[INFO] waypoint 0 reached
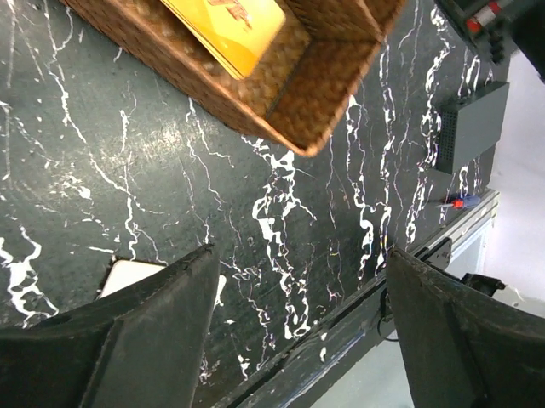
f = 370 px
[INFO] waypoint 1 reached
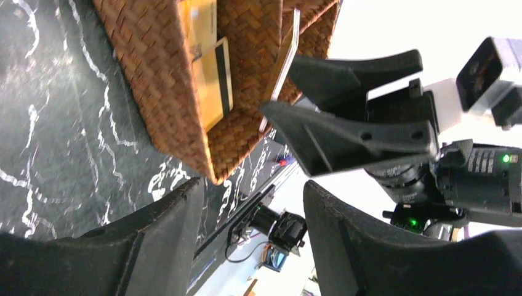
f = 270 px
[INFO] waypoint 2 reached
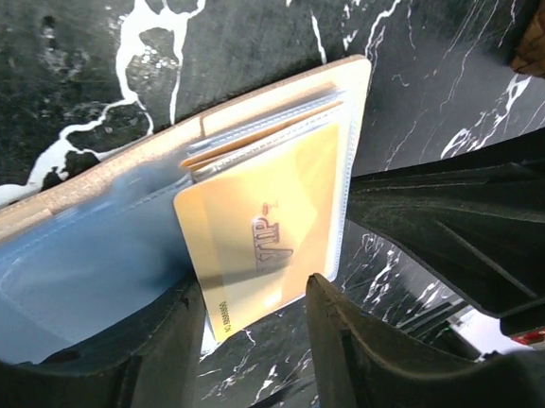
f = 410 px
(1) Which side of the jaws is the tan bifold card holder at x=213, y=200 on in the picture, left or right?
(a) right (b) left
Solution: b
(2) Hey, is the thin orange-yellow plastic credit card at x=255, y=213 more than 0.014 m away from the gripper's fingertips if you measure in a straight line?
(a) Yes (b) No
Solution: a
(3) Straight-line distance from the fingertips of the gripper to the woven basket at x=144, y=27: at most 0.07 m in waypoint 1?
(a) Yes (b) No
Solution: b
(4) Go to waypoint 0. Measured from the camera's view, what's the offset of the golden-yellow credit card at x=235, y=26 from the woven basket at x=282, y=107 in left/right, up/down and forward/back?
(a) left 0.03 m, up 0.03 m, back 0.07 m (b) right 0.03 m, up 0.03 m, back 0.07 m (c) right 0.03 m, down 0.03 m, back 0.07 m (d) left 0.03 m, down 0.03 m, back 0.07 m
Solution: a
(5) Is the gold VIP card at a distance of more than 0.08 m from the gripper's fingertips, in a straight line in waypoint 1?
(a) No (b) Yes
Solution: b
